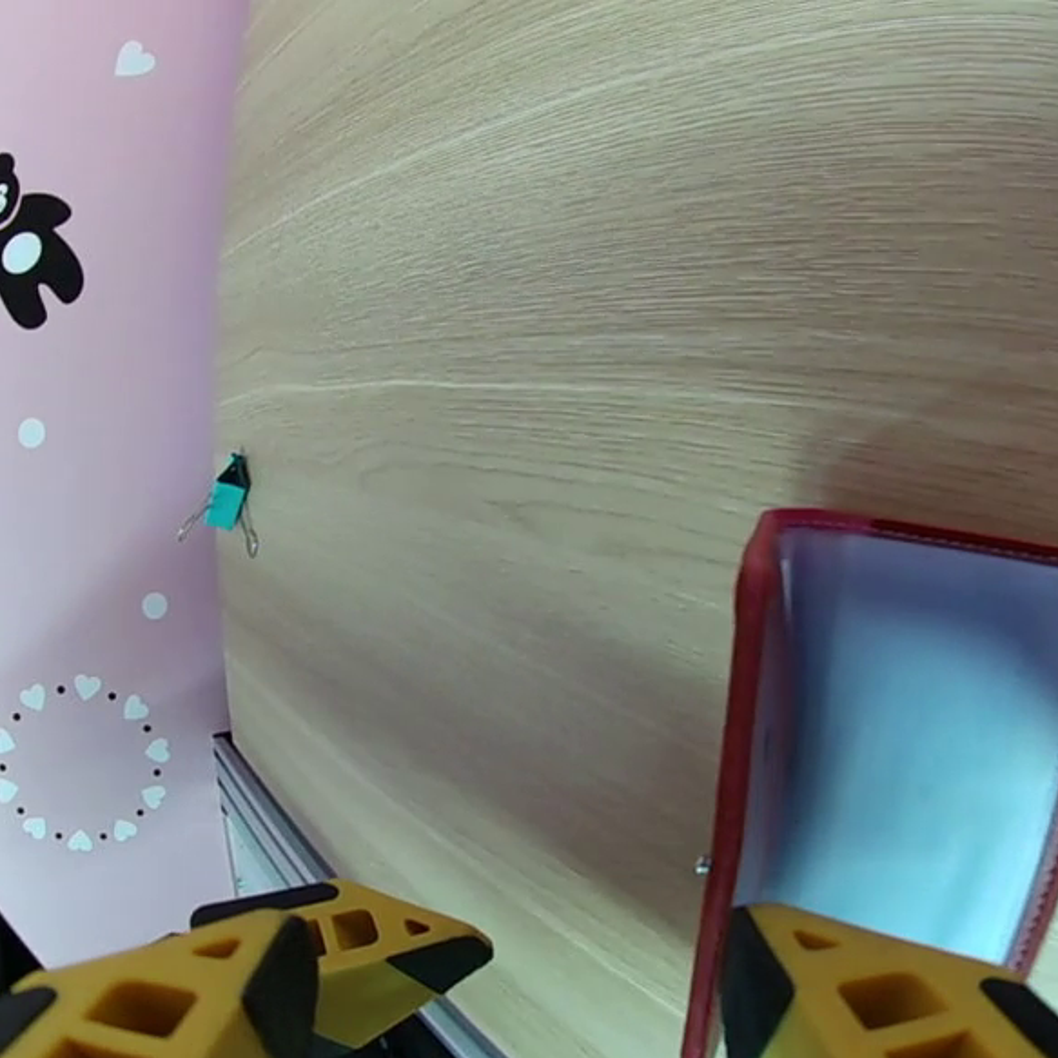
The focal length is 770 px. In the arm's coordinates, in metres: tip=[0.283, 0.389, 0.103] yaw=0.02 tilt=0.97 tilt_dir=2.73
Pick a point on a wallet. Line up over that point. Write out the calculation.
Wallet: pixel (913, 790)
Going straight down, the gripper lands at: (868, 765)
Offset right in the picture ≈ 0.012 m
Offset up in the picture ≈ -0.002 m
Picture right, in the arm's axes = (cos(yaw), sin(yaw)) = (cos(0.02), sin(0.02)) = (1.000, 0.020)
Picture up, in the arm's axes = (-sin(yaw), cos(yaw)) = (-0.020, 1.000)
Move = offset right × picture right + offset up × picture up = 0.012 × (1.000, 0.020) + (-0.002) × (-0.020, 1.000) = (0.012, -0.002) m
Goal = tip + move = (0.283, 0.389) + (0.012, -0.002) = (0.295, 0.387) m
Distance to move = √(0.012² + (-0.002)²) = 0.012 m
Lined up before the move (within 0.02 m)? 0.012 < 0.02, so yes
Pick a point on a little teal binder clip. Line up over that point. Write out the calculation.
Little teal binder clip: pixel (227, 503)
Going straight down, the gripper lands at: (868, 765)
Offset right in the picture ≈ -0.402 m
Offset up in the picture ≈ 0.047 m
Picture right, in the arm's axes = (cos(yaw), sin(yaw)) = (cos(0.02), sin(0.02)) = (1.000, 0.020)
Picture up, in the arm's axes = (-sin(yaw), cos(yaw)) = (-0.020, 1.000)
Move = offset right × picture right + offset up × picture up = -0.402 × (1.000, 0.020) + 0.047 × (-0.020, 1.000) = (-0.403, 0.039) m
Goal = tip + move = (0.283, 0.389) + (-0.403, 0.039) = (-0.120, 0.428) m
Distance to move = √((-0.403)² + 0.039²) = 0.405 m
Lined up before the move (within 0.02 m)? 0.405 ≥ 0.02, so no
